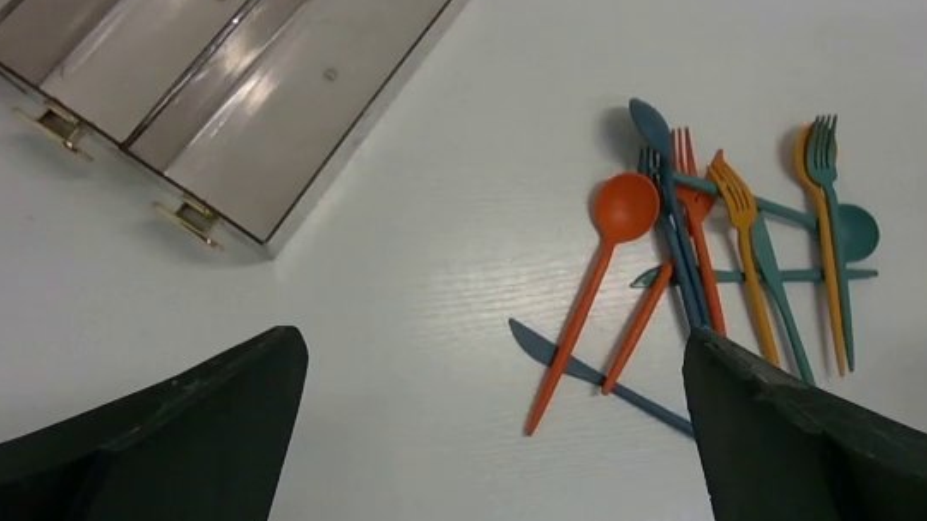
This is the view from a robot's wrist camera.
State the lateral offset of the orange spoon @ 621,209 with respect to the gripper tips. Report lengths in inches. Format: JSON Positive means right. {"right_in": 2.8}
Relative to the hand, does the dark blue knife @ 533,340 fall on the left or right? Format: JSON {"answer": "right"}
Please report the distance between the lens and the dark blue knife @ 533,340. Report lengths in inches. Format: JSON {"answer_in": 16.0}
